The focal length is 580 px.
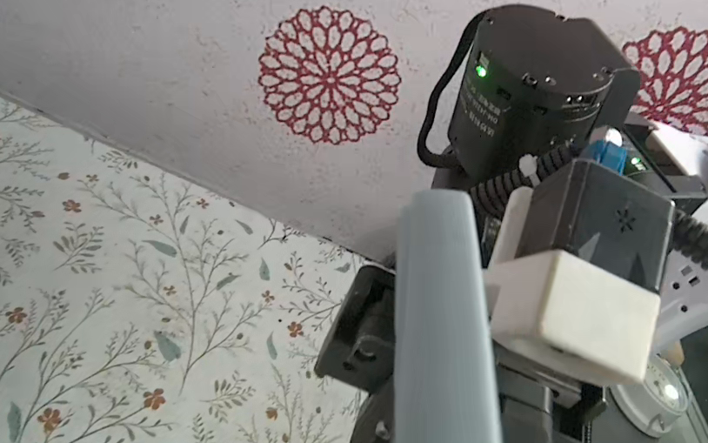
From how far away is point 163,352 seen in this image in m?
0.57

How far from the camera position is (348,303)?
0.21 metres

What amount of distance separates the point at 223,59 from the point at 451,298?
2.222 ft

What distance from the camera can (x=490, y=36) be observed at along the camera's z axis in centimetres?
21.4

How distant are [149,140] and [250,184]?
0.435 feet

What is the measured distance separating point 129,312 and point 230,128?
269 mm

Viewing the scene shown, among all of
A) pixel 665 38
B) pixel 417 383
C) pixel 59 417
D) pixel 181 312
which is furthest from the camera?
pixel 665 38

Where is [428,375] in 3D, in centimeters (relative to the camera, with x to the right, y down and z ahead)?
(0.9, 1.7, 7.0)

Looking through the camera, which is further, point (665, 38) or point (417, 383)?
point (665, 38)

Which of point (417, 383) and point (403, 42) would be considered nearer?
point (417, 383)

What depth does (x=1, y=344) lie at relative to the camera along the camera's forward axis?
0.51 meters

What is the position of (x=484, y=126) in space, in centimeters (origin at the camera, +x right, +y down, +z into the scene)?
(5.1, -3.5, 22.3)

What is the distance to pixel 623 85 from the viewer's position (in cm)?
22.3

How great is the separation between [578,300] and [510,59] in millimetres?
103

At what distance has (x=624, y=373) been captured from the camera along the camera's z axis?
13.6 centimetres

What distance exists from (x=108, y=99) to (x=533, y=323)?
71.7 centimetres

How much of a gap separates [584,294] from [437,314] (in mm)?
74

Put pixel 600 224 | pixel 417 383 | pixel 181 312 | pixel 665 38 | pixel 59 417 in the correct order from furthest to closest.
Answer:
pixel 665 38 → pixel 181 312 → pixel 59 417 → pixel 600 224 → pixel 417 383

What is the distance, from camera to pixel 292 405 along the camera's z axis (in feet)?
1.94

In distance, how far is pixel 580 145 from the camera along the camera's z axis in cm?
21.4

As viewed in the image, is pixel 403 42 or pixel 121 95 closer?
pixel 403 42

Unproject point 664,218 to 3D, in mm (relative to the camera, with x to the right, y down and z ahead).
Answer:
(80, -1, 141)

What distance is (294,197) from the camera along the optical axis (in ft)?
2.69
